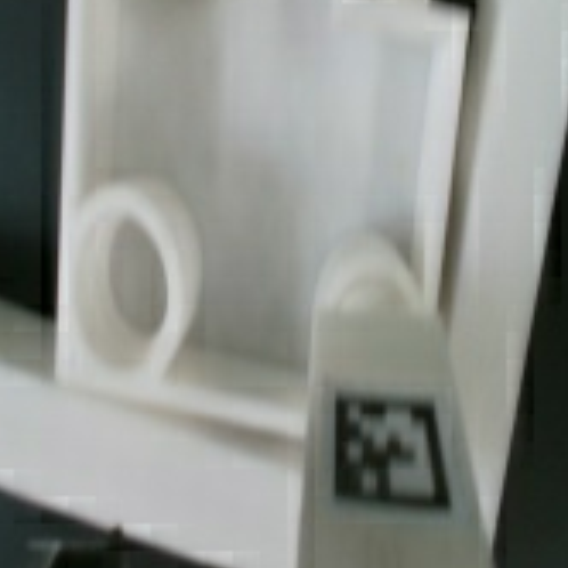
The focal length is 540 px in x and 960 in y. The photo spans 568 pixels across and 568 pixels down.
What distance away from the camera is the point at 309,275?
174mm

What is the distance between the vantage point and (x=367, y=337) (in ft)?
0.403

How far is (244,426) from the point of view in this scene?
15.7cm

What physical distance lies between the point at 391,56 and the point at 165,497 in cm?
10.0

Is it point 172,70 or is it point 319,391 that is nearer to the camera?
point 319,391

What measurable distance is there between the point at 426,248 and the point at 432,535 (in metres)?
0.073

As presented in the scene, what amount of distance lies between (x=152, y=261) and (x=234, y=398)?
4.2 centimetres

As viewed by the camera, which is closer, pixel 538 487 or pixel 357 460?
pixel 357 460

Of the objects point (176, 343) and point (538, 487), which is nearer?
point (176, 343)

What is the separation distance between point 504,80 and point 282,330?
8.0cm

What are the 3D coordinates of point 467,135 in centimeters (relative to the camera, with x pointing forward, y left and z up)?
(14.5, -5.0, 2.3)

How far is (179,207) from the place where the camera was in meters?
0.170

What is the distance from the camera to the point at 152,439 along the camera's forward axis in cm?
15.4

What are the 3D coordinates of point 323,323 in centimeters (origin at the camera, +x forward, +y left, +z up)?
(12.6, -0.9, -0.5)

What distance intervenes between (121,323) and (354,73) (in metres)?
0.085

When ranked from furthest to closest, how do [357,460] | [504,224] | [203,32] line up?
[203,32]
[504,224]
[357,460]

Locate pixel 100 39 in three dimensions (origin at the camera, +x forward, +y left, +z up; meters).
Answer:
(0.156, 0.051, 0.038)

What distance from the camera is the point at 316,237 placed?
0.173 m

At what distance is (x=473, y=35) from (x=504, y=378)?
0.058m

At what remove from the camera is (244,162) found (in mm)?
172

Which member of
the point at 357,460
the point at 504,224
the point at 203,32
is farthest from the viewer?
the point at 203,32

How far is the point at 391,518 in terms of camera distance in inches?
3.51

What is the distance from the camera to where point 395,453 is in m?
0.099
